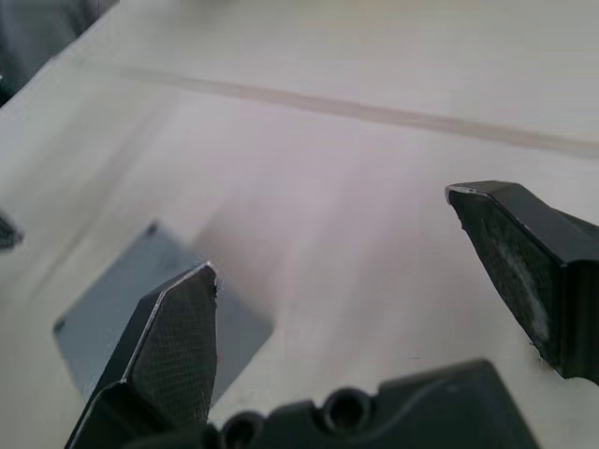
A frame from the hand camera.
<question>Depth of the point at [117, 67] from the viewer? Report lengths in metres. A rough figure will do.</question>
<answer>0.39 metres</answer>
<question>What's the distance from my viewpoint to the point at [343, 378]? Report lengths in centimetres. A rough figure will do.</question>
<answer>15 centimetres</answer>
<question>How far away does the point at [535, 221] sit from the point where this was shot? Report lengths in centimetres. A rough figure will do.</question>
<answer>7 centimetres</answer>
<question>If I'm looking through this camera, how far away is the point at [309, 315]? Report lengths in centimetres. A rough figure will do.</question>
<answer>17 centimetres</answer>
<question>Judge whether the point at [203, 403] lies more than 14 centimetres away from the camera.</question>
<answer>no</answer>
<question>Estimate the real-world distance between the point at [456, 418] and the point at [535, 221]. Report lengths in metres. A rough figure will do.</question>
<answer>0.04 metres</answer>
